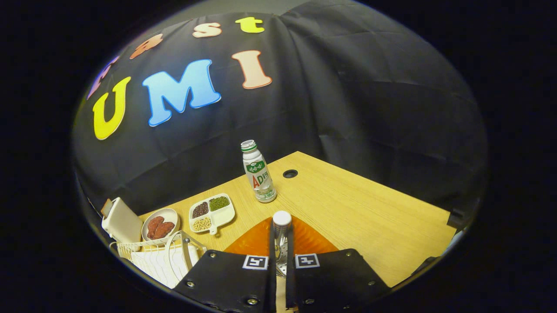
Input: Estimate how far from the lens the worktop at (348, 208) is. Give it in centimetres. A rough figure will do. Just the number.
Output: 30
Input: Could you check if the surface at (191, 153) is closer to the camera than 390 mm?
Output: no
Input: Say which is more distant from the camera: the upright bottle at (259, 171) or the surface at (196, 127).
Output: surface at (196, 127)
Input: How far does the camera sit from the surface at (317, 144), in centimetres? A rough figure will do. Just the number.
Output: 90
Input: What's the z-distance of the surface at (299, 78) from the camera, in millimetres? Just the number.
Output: 744
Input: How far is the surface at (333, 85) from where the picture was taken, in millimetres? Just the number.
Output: 637
